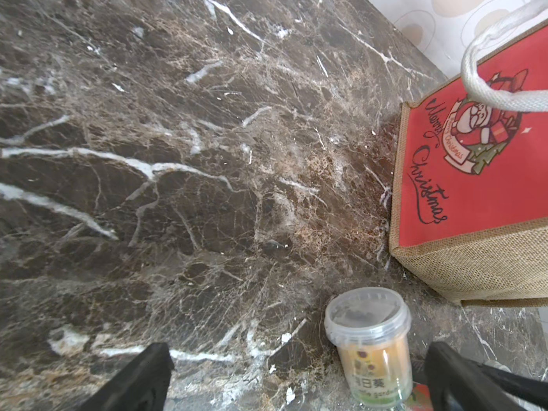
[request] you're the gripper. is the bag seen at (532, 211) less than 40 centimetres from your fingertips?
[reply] Yep
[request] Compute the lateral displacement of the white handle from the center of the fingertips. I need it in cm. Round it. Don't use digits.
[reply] Nineteen centimetres right
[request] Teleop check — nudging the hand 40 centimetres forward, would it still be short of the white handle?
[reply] Nope
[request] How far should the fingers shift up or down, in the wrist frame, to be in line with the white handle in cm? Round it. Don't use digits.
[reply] Seven centimetres up
